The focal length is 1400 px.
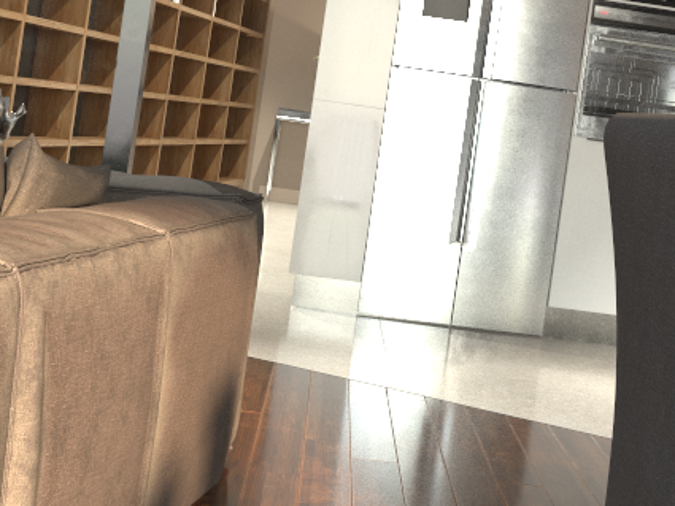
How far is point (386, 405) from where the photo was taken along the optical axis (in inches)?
181

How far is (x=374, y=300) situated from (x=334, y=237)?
347 millimetres

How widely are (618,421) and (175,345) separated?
1449mm

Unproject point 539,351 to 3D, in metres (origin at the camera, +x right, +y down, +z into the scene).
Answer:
(0.88, 0.43, 6.12)

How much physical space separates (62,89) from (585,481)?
500cm

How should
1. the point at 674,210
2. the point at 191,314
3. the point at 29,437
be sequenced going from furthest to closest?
1. the point at 191,314
2. the point at 29,437
3. the point at 674,210

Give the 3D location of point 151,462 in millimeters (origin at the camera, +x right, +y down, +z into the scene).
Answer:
(-341, 385, 2699)

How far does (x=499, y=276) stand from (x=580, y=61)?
108 cm

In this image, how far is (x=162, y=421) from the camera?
107 inches

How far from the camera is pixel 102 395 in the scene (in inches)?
89.8

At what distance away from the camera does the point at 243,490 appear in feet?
11.2

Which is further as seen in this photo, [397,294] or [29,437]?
[397,294]

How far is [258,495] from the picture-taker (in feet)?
11.1

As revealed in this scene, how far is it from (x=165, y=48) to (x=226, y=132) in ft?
9.92

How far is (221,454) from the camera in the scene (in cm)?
327

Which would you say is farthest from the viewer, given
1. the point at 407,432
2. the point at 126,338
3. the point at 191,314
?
the point at 407,432

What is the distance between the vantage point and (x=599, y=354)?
625cm

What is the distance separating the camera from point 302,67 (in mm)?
13022

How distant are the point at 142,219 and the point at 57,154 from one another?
560 cm

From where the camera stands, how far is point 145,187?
11.3 feet

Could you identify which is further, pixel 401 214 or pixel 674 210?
pixel 401 214

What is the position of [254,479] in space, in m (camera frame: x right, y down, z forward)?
(-0.20, 0.55, 3.53)

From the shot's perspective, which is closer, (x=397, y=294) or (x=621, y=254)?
(x=621, y=254)
